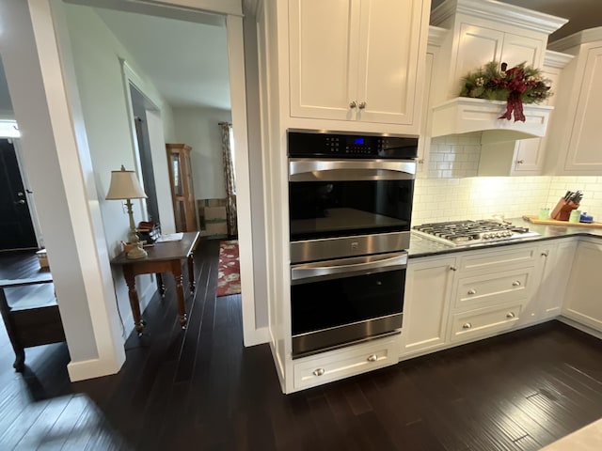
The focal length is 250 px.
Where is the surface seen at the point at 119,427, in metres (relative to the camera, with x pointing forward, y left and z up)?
(1.42, 1.03, -1.15)

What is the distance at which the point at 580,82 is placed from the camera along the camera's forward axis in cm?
216

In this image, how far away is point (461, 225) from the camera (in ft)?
7.49

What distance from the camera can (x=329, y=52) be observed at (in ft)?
4.03

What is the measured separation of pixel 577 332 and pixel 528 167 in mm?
1536

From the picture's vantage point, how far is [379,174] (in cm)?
140

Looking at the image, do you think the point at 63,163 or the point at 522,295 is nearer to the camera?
the point at 63,163

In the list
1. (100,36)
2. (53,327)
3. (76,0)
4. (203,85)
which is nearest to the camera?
(76,0)

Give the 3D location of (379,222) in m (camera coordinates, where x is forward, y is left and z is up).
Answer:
(1.51, -0.48, 0.02)

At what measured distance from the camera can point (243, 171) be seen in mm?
1799

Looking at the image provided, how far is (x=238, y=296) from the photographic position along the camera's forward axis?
2.85 metres

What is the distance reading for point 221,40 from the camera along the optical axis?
8.16ft

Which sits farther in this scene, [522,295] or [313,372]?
[522,295]

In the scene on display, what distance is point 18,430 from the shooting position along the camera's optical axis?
1388 mm

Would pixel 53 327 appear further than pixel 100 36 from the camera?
No

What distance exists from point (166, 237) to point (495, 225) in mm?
3180

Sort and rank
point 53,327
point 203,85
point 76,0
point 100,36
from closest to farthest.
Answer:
point 76,0 → point 53,327 → point 100,36 → point 203,85

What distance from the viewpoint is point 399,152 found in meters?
1.42

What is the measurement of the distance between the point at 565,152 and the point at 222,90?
429 cm

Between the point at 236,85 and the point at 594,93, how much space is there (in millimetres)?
2973

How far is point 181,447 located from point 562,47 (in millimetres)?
4188

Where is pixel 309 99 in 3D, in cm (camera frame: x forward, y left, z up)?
(124, -4, 63)

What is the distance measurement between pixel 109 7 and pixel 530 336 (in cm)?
396
